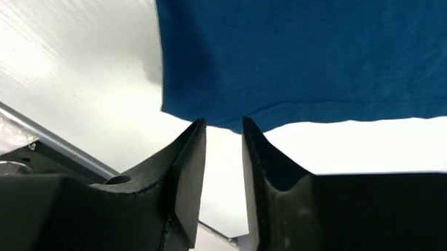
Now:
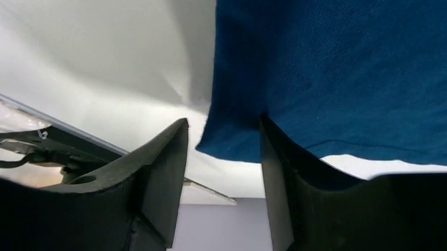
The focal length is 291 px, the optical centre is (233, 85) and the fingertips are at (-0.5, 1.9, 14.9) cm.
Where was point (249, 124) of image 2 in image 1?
[202, 83]
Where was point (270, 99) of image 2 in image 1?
[210, 47]
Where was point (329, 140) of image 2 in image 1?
[279, 101]
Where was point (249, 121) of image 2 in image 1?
[201, 78]
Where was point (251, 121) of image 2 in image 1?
[203, 77]
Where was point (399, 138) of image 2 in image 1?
[335, 86]
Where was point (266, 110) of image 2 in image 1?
[211, 61]
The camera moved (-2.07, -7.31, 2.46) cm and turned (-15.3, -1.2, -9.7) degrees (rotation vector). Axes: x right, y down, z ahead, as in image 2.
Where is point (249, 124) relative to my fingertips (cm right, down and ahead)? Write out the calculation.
Same point in image 1: (202, 83)
Lens distortion: small
With the camera's turn undone = (202, 83) rotated by (15.3, 1.2, 9.7) degrees = (215, -1)
Shift in y = -1 − 124 = -125 px
Pixels from centre = -1 − 85 = -86 px
Depth = (focal length × move down − pixels from centre × move ahead) / shift = (291 × (-7.31) − (-86) × 2.46) / (-125) = (-2127.21 − (-211.56)) / (-125) = -1915.65 / (-125) = 15.3 cm
Right of the camera = (x − centre x) × depth / focal length = (249 − 233) × 15.3 / 291 = 0.8 cm
Down from the camera = (y − centre y) × depth / focal length = (124 − 85) × 15.3 / 291 = 2.1 cm
Offset = (right, down, depth) − fingertips = (0.8, 2.1, 15.3) − (-0.5, 1.9, 14.9) = (1.3, 0.2, 0.4) cm
Between the fingers? yes
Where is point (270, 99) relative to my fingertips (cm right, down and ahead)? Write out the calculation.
Same point in image 1: (210, 47)
Lens distortion: small
With the camera's turn undone = (210, 47) rotated by (15.3, 1.2, 9.7) degrees = (229, -40)
Shift in y = -40 − 99 = -139 px
Pixels from centre = -40 − 85 = -125 px
Depth = (focal length × move down − pixels from centre × move ahead) / shift = (291 × (-7.31) − (-125) × 2.46) / (-139) = (-2127.21 − (-307.5)) / (-139) = -1819.71 / (-139) = 13.1 cm
Right of the camera = (x − centre x) × depth / focal length = (270 − 233) × 13.1 / 291 = 1.7 cm
Down from the camera = (y − centre y) × depth / focal length = (99 − 85) × 13.1 / 291 = 0.6 cm
Offset = (right, down, depth) − fingertips = (1.7, 0.6, 13.1) − (-0.5, 1.9, 14.9) = (2.2, -1.3, -1.8) cm
Between the fingers? no
